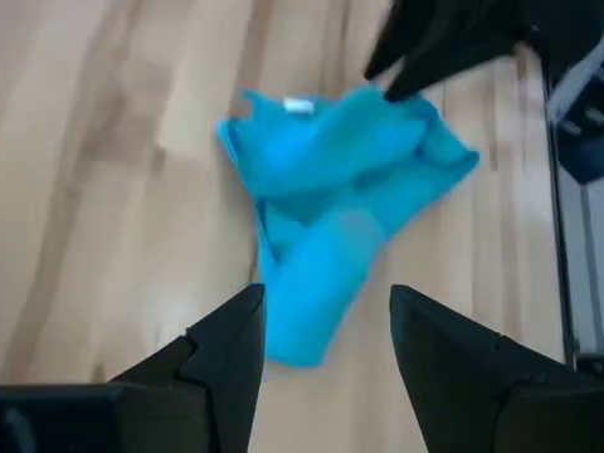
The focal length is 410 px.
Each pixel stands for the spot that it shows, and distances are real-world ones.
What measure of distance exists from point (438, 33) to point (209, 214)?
0.187 metres

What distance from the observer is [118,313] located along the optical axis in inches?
9.60

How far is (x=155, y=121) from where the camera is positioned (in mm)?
285

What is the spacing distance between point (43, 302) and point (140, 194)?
0.087 metres

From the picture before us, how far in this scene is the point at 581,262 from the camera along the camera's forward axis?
2.028 metres

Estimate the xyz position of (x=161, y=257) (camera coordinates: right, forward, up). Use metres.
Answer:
(-0.092, 0.264, -0.020)

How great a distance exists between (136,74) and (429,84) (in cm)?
20.3

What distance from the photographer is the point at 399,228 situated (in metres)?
0.352

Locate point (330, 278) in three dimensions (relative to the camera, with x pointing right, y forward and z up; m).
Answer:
(0.018, 0.263, -0.034)

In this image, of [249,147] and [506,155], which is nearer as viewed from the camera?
[249,147]

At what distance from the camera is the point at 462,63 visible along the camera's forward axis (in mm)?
259

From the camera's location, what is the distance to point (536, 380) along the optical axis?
59 millimetres

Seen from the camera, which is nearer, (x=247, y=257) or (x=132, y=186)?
(x=132, y=186)

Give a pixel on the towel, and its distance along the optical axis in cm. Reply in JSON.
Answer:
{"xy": [339, 200], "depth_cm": 31.5}

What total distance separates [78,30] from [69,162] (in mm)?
97

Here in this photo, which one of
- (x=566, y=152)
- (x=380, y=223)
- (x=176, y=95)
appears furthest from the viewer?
(x=566, y=152)

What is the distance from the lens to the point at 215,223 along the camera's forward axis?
11.34 inches

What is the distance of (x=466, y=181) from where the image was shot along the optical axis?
0.429 metres
